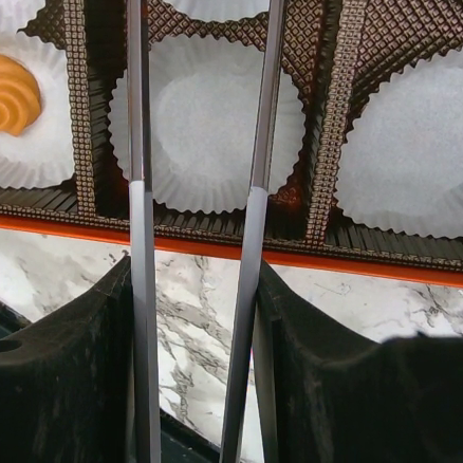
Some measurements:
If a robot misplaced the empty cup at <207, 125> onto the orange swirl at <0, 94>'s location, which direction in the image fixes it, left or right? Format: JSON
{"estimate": "right"}
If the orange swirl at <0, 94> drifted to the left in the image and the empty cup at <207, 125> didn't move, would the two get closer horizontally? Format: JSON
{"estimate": "no"}
